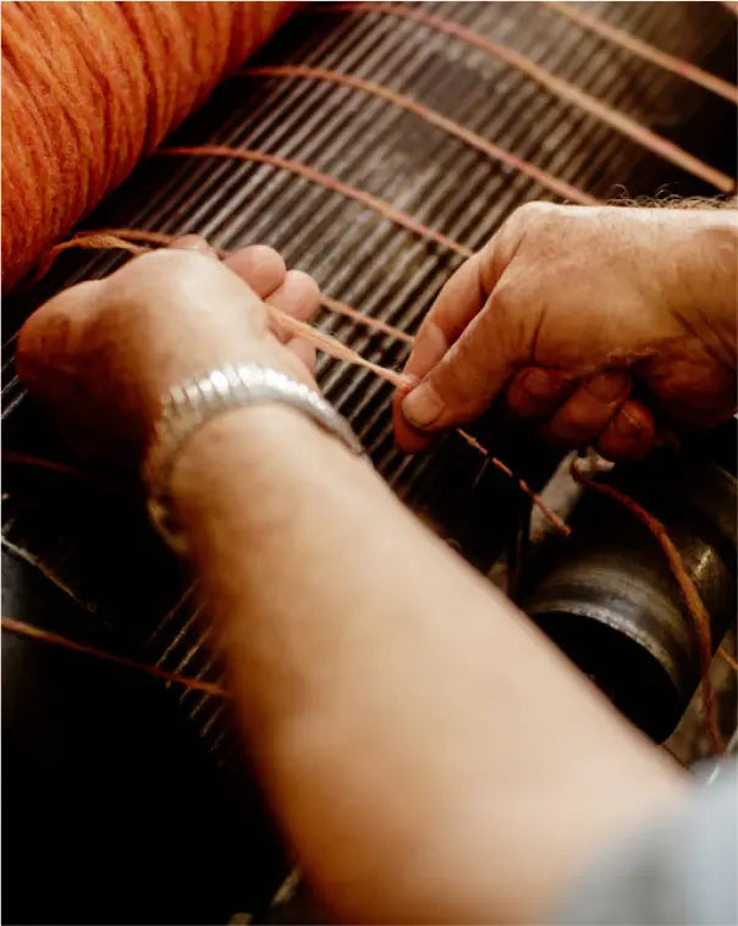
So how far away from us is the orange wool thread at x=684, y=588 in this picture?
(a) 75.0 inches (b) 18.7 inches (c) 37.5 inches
(b) 18.7 inches
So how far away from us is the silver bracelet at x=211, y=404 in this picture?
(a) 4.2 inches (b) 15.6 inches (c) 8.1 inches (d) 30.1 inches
(b) 15.6 inches
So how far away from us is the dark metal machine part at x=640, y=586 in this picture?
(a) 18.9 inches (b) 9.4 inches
(a) 18.9 inches
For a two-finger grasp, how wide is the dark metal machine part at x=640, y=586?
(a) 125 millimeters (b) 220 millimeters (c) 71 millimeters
(c) 71 millimeters
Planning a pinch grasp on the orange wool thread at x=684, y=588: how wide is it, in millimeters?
5 millimeters
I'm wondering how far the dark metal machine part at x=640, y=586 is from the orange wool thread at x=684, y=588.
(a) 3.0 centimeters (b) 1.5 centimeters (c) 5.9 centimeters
(b) 1.5 centimeters
